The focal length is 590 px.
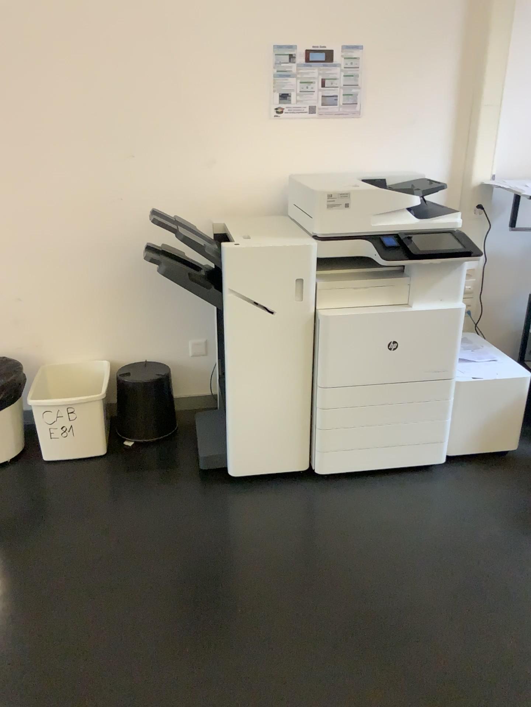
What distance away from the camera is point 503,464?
2572 mm

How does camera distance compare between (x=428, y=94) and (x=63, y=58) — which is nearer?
(x=63, y=58)

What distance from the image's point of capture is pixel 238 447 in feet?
7.84

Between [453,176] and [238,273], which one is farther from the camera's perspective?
[453,176]

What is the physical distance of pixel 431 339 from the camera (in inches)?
90.8

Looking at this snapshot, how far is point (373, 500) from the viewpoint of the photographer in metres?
2.36

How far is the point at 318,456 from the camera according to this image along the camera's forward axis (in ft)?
8.05

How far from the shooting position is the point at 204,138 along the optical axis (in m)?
2.61

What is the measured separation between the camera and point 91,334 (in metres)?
2.84

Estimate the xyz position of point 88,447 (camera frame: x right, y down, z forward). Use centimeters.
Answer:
(-79, 45, 263)

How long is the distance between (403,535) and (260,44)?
2.08 m

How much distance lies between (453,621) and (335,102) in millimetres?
2134

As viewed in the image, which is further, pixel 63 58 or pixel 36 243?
pixel 36 243

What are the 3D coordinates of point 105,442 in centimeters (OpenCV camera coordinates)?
(-76, 46, 283)

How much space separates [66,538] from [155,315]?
1137mm

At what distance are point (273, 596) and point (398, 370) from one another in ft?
3.20

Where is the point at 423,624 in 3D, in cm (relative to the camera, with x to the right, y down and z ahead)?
(48, 85, 179)

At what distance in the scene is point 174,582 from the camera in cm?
194

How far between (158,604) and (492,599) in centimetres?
106

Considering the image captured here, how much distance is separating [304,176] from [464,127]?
956 millimetres

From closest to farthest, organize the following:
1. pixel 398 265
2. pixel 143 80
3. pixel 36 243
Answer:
pixel 398 265
pixel 143 80
pixel 36 243

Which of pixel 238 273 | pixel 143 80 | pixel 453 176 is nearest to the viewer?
pixel 238 273

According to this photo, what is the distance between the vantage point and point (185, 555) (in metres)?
2.06
